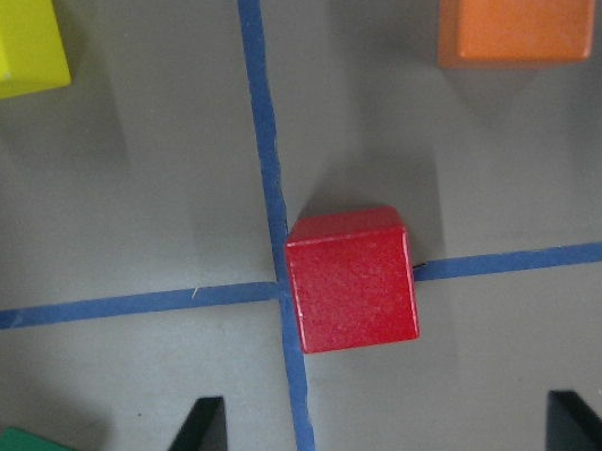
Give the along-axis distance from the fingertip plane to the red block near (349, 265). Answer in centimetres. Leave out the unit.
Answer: 5.1
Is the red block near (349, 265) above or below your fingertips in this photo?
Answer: Above.
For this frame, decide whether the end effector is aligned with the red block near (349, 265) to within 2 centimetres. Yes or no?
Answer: No.
